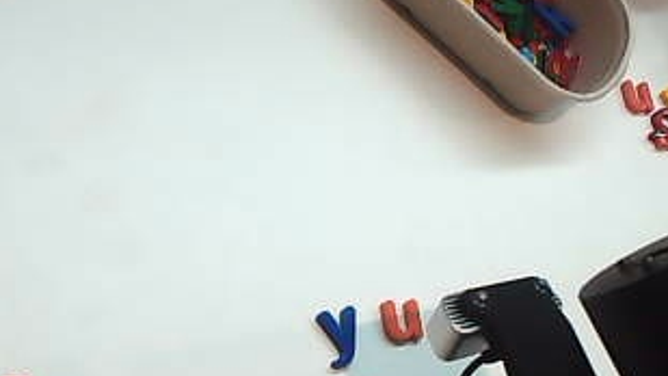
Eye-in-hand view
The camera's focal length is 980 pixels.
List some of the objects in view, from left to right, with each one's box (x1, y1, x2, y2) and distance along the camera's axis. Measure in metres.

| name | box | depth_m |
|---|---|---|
| red plastic letter | [380, 298, 424, 344] | 0.546 |
| red plastic letter | [620, 78, 653, 115] | 0.694 |

